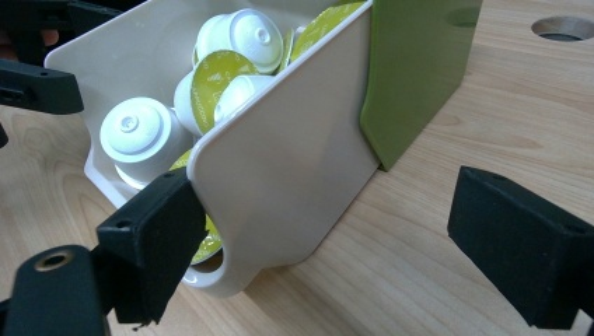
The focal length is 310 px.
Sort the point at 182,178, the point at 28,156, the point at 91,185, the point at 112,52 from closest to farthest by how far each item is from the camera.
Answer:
the point at 182,178
the point at 112,52
the point at 91,185
the point at 28,156

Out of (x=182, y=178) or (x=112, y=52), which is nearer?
(x=182, y=178)

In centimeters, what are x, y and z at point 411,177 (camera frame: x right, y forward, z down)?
(7.6, 20.0, 0.6)

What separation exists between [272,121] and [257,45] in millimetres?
108

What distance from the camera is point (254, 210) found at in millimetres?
104

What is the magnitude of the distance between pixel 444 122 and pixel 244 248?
18.6cm

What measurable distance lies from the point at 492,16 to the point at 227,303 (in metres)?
0.370

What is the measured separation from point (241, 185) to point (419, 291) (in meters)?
0.114

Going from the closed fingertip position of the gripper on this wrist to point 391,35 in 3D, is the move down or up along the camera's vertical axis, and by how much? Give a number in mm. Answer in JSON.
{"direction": "up", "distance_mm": 64}

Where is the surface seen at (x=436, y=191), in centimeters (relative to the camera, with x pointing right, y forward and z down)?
(8.7, 18.9, 1.5)

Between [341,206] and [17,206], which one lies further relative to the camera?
[17,206]

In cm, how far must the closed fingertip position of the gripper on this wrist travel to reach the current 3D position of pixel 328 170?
3.1

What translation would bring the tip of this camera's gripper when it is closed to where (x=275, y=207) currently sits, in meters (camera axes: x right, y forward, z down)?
(-0.017, 0.003, 0.009)

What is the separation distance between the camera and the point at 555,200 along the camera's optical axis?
171 millimetres

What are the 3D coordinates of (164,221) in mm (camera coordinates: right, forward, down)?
(-28, 65, 12)

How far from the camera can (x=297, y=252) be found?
16.2 centimetres

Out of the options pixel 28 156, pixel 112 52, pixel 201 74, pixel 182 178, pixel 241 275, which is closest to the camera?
pixel 182 178

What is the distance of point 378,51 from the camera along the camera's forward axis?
0.423 feet

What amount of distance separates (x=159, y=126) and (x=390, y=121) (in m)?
0.128

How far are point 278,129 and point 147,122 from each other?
0.105 meters

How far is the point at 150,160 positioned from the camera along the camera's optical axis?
166 mm

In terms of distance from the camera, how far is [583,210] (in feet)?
0.541

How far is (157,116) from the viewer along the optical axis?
0.551 ft

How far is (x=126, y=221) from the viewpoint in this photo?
5.8 centimetres

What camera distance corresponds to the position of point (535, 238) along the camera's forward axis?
6.3cm

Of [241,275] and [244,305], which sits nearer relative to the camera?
[241,275]

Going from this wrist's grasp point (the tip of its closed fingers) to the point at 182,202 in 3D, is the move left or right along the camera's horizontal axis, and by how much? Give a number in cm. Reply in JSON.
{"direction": "left", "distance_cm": 3.6}
